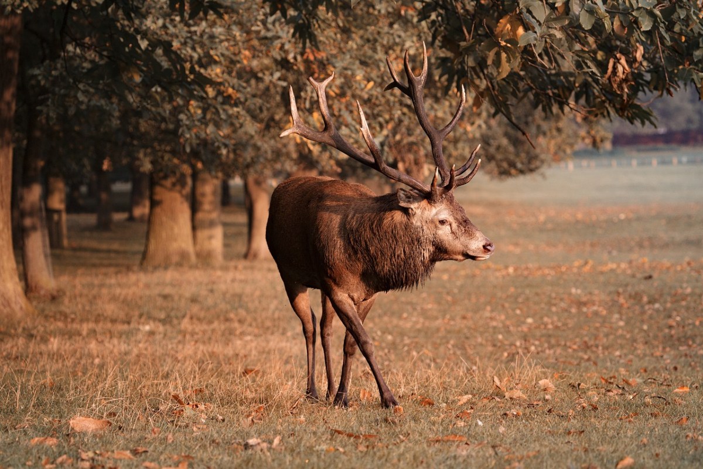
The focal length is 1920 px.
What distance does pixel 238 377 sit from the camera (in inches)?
744

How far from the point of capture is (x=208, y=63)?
30906 mm

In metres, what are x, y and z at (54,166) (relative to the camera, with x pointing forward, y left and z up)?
(48.28, 7.47, 1.70)

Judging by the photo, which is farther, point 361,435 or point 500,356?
point 500,356

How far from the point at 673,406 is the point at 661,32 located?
3444mm

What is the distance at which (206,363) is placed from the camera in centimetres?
2195

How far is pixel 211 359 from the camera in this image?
2348 cm

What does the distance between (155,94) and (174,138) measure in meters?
19.2

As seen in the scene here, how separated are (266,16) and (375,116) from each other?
112 inches

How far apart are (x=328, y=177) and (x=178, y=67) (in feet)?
29.0

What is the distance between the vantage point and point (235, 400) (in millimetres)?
15562

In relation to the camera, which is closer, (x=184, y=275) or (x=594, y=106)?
(x=594, y=106)

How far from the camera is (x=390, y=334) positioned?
32062 mm

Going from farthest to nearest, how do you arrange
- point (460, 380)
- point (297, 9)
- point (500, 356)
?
1. point (500, 356)
2. point (297, 9)
3. point (460, 380)

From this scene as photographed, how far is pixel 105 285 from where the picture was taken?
4197cm

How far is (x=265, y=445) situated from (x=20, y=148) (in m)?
34.6

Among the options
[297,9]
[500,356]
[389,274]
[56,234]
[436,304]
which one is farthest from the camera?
[56,234]

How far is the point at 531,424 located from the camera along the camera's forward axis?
13.4 meters

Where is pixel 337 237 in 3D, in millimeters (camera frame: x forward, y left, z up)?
(15070, 108, -21)

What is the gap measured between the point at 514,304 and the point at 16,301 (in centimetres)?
1277

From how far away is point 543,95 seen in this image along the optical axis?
20406 mm

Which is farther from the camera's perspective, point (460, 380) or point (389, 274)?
point (460, 380)

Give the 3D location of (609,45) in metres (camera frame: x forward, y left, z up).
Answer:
(20.20, -2.72, 1.99)
